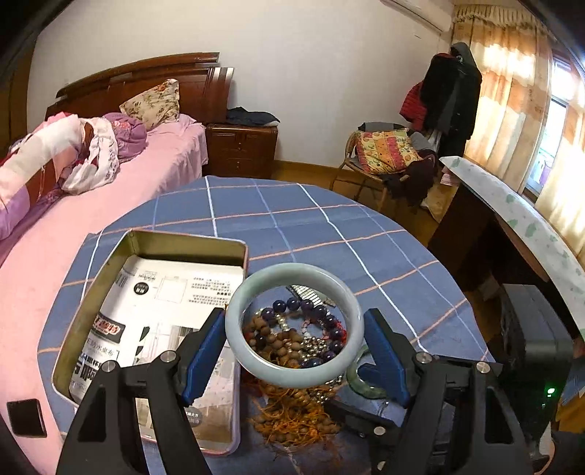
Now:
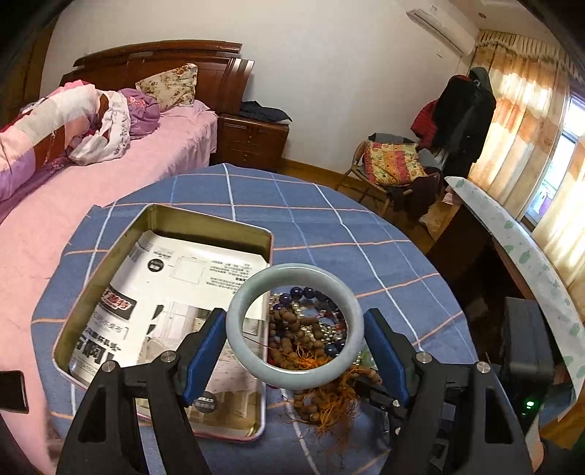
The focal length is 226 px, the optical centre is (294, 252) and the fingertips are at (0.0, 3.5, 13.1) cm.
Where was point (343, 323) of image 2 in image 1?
[332, 333]
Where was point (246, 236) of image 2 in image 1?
[224, 250]
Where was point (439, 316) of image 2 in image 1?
[440, 307]
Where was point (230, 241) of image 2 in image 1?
[209, 256]
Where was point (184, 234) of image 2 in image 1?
[166, 254]
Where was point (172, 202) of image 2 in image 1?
[154, 224]
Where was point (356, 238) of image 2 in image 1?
[344, 235]
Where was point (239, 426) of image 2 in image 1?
[222, 439]
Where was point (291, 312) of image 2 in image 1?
[277, 326]
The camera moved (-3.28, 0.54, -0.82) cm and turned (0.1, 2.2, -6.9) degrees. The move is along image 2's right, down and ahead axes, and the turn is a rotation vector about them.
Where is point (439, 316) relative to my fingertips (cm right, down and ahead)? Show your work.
Same point in image 1: (440, 307)
Lens distortion: too large to triangulate
Estimated depth ≈ 27.5 cm
Right of the camera ≈ 21.4 cm
Down from the camera ≈ 9.4 cm
Offset = (right, down, depth) - fingertips = (21.4, 9.4, 27.5) - (0.0, 3.5, 13.1) = (21.4, 5.9, 14.4) cm
Between the fingers? no
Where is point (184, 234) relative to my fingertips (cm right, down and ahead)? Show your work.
Same point in image 1: (166, 254)
Lens distortion: too large to triangulate
Estimated depth ≈ 23.7 cm
Right of the camera ≈ -12.6 cm
Down from the camera ≈ -2.1 cm
Offset = (right, down, depth) - fingertips = (-12.6, -2.1, 23.7) - (0.0, 3.5, 13.1) = (-12.6, -5.6, 10.6) cm
Between the fingers? no
